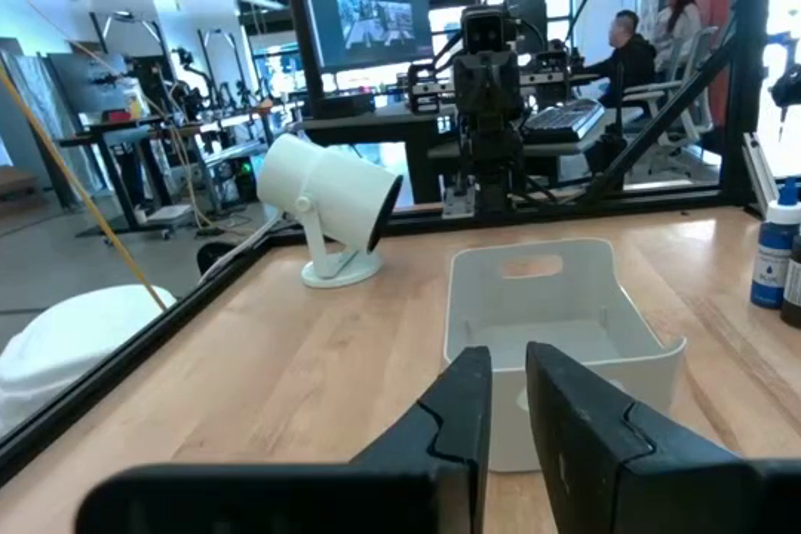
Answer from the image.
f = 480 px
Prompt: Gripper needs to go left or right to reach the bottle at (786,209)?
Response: Pretty sure it's right.

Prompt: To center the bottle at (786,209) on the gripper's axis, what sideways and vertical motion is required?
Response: Move the gripper 10.7 in right and 1.3 in down.

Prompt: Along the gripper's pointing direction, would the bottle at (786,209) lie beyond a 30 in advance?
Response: No

